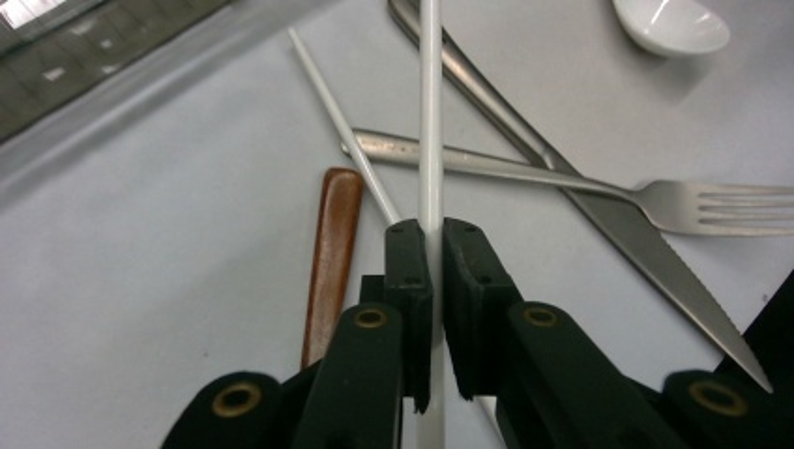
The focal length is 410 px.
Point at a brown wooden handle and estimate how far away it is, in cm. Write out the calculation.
Pixel: (343, 182)
Edge pixels: (313, 266), (346, 271)
Span in pixels = sqrt((346 - 313)**2 + (271 - 266)**2) = 33 px
Physical span ~ 1.3 cm
Distance from the camera = focal length * physical span / span in pixels = 410 * 1.3 / 33 = 16.2 cm
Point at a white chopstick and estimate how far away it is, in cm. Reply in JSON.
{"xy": [343, 128], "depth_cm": 17.4}
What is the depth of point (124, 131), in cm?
16.3
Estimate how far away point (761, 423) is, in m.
0.051
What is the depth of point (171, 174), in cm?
16.1
